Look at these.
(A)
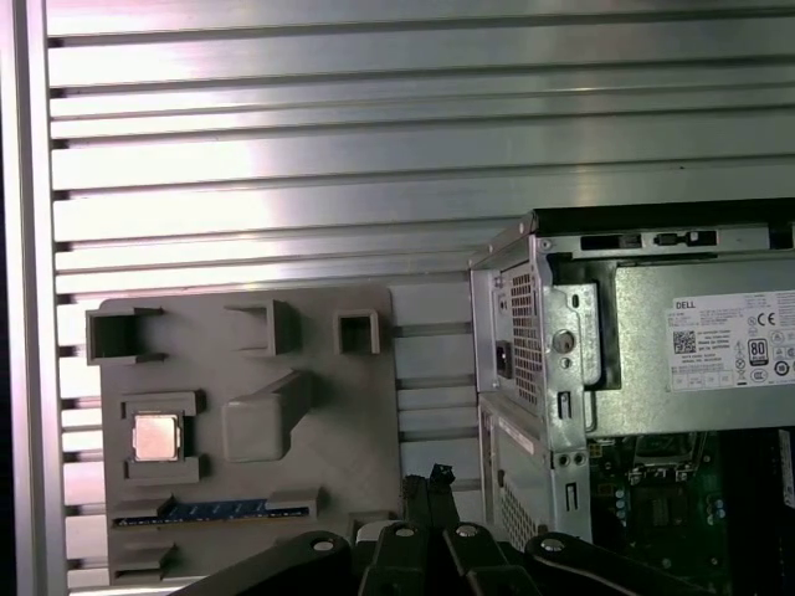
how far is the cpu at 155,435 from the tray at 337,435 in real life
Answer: Straight-line distance, the tray at 337,435 to the cpu at 155,435: 130 mm.
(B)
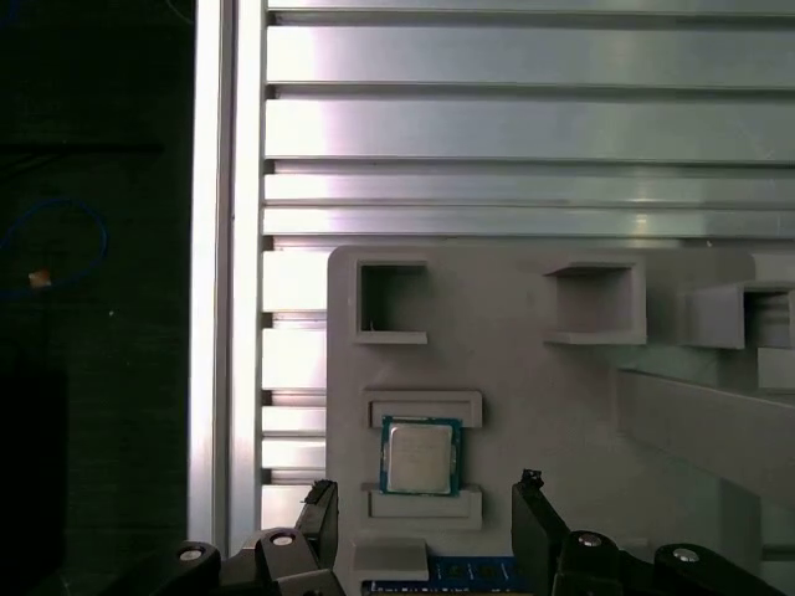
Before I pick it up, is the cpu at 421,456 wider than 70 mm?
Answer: No.
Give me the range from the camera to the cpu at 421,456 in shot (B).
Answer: As far as I can tell, the cpu at 421,456 in shot (B) is 231 mm from the camera.
